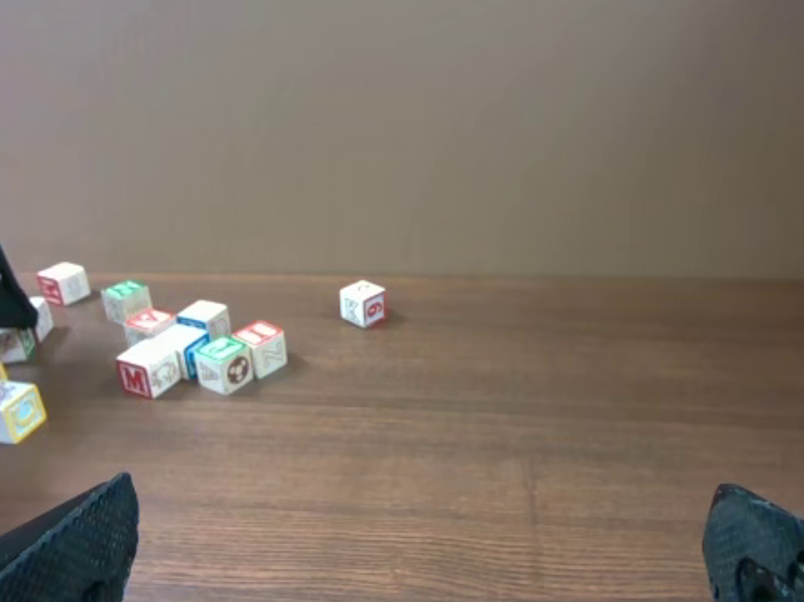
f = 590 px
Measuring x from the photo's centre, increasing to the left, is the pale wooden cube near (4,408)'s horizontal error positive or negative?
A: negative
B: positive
B: positive
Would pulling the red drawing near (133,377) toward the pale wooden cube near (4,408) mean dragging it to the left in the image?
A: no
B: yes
B: yes
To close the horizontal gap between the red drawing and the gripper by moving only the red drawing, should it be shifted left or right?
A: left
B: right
B: right
